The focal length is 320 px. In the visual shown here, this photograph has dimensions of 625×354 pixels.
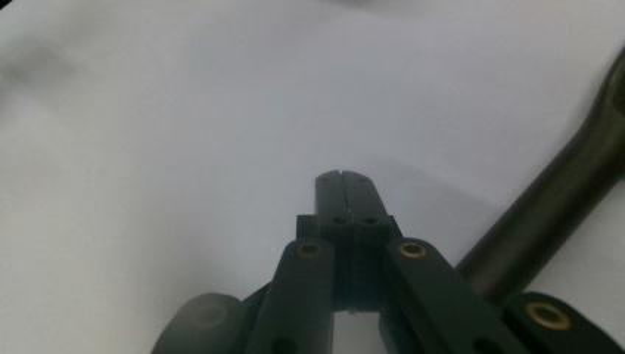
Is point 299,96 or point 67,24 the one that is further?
point 67,24

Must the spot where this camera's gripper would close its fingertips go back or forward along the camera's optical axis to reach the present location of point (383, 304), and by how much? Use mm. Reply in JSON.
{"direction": "back", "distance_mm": 39}

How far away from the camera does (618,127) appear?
0.372ft

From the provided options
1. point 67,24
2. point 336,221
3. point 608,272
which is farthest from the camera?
point 67,24

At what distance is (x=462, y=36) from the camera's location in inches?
6.45

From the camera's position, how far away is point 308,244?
72 mm

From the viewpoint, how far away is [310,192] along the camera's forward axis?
0.495 ft

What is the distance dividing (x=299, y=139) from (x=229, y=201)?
0.05 meters

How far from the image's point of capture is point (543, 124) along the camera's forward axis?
132 millimetres

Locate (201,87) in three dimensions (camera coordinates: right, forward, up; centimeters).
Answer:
(-7.2, 20.7, 5.7)

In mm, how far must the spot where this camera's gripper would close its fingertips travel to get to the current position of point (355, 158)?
43

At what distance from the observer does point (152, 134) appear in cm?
20.1

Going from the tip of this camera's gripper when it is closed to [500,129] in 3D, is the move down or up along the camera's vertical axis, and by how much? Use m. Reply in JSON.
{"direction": "up", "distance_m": 0.027}

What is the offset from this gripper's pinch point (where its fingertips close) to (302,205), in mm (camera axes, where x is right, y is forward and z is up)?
(-13, 37, -7)

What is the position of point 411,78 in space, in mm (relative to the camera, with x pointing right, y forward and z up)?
(51, 161, 49)

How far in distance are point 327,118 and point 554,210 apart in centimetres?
10.3

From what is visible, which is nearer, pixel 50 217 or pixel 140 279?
pixel 140 279

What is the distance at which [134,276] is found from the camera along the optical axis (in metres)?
0.16

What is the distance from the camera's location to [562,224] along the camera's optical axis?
0.11 metres

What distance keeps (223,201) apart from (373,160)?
3.06 inches

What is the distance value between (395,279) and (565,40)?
15.3cm

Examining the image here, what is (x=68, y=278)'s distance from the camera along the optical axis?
6.76 inches

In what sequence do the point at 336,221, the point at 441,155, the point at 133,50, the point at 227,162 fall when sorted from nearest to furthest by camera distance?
the point at 336,221
the point at 441,155
the point at 227,162
the point at 133,50

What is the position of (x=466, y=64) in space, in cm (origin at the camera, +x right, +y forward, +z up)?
(7.6, 15.6, 5.5)

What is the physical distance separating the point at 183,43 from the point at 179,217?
0.14 metres

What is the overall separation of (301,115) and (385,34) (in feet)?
0.22

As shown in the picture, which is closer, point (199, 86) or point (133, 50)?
point (199, 86)
